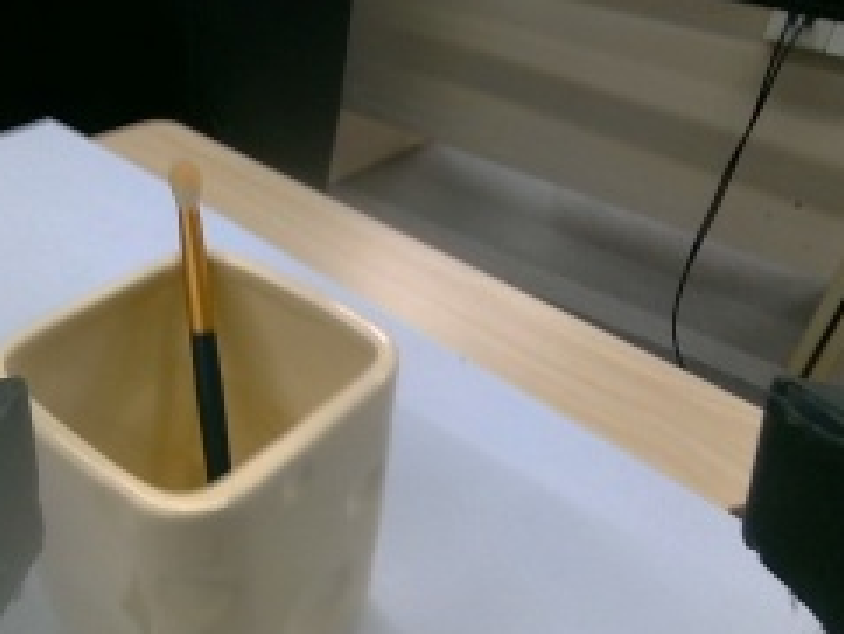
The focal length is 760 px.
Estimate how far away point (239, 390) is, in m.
0.245
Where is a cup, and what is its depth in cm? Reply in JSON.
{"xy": [201, 516], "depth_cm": 15.1}
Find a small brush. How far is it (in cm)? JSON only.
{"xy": [194, 313], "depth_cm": 21.5}
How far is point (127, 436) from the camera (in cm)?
23.6
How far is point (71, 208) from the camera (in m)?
0.471
